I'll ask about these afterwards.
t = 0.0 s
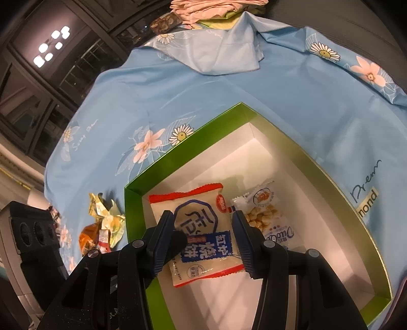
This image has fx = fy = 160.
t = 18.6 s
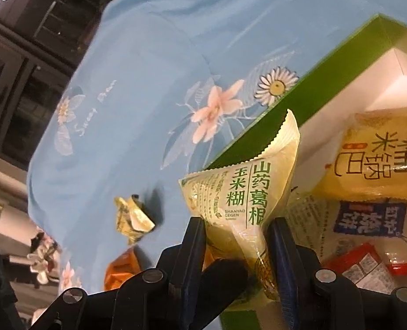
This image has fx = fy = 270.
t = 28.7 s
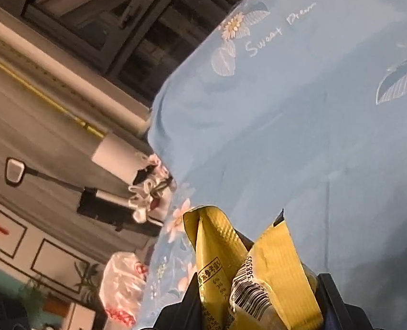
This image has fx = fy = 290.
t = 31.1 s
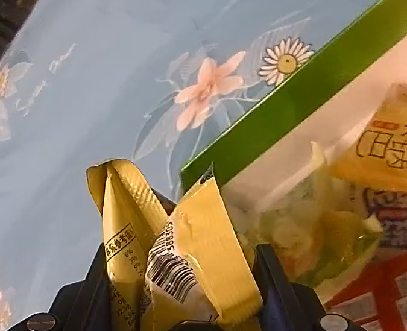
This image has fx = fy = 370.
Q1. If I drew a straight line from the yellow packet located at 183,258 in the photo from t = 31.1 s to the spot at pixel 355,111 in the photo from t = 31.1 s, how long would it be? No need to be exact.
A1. 19 cm

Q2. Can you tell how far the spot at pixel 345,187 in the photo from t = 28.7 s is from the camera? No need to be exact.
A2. 30 cm

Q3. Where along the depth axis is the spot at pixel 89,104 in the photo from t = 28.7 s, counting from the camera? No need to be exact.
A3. 143 cm

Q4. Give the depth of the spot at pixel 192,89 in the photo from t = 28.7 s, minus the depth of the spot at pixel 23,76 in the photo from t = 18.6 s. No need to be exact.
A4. -33 cm

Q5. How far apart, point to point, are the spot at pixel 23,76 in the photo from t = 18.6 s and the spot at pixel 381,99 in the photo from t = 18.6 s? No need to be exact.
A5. 137 cm

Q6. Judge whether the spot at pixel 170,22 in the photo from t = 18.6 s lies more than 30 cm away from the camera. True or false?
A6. true

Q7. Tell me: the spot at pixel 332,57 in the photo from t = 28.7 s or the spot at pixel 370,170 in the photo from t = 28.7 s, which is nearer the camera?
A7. the spot at pixel 370,170 in the photo from t = 28.7 s

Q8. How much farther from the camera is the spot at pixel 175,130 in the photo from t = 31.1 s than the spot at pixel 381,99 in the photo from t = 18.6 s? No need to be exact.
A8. 23 cm

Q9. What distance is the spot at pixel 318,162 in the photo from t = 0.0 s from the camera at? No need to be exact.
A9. 16 cm

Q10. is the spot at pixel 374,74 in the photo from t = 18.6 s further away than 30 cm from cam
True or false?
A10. false

